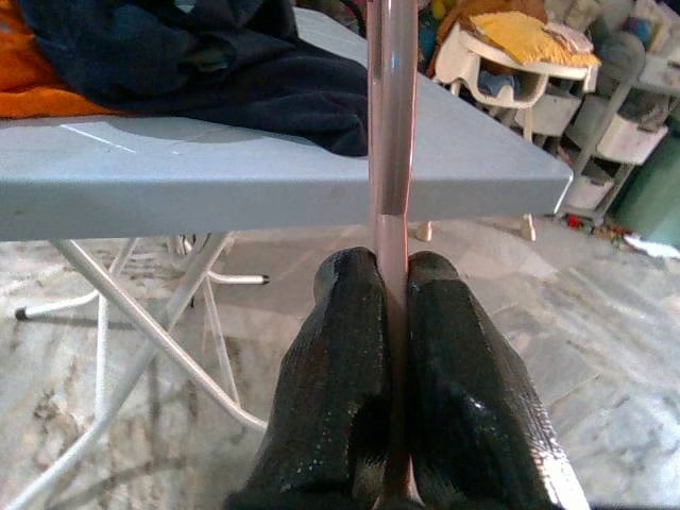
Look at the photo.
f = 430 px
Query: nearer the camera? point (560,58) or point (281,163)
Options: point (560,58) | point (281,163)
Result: point (281,163)
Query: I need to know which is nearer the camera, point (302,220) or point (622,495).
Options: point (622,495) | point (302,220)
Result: point (302,220)
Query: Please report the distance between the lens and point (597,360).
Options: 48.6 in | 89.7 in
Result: 48.6 in
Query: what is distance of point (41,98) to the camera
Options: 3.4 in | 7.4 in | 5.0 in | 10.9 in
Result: 10.9 in
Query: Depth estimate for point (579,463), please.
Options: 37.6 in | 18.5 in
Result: 37.6 in
